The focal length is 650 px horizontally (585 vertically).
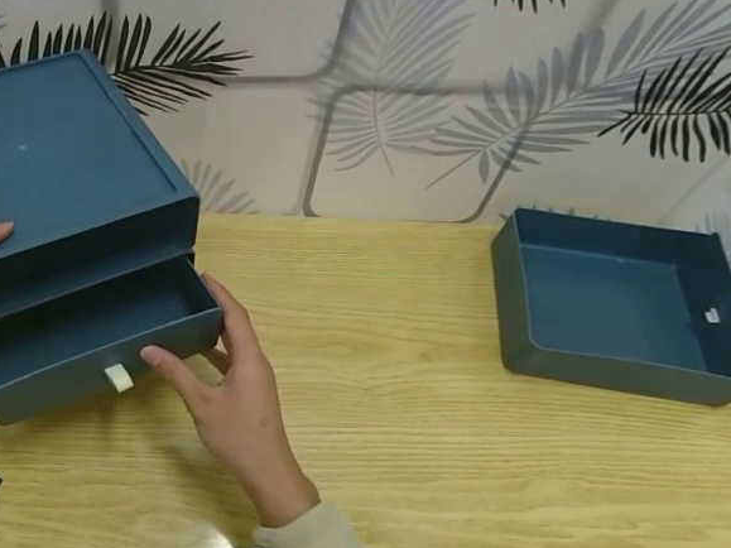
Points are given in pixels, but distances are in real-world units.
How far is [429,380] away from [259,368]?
0.732 feet

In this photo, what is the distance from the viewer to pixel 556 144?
0.70 meters

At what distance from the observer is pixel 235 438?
442 mm

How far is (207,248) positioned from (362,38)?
0.28m

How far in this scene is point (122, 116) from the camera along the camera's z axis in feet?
1.53

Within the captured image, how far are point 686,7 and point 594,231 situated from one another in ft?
0.95

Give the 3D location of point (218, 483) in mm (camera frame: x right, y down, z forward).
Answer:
(-123, 196, 542)

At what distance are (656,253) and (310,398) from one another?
434 mm

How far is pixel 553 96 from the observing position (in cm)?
63.7

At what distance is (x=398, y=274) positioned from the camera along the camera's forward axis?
720 millimetres

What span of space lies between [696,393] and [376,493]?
0.32 meters

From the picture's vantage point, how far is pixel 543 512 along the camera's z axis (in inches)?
23.50

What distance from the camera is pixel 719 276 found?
74.2cm

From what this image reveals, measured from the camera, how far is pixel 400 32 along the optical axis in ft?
1.84

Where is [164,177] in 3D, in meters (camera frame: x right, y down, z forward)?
(-0.140, -0.076, 0.441)

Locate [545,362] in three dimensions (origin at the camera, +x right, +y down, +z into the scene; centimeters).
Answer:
(15.9, 9.1, 67.2)

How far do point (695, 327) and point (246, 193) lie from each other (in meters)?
0.47

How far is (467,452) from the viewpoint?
612 millimetres
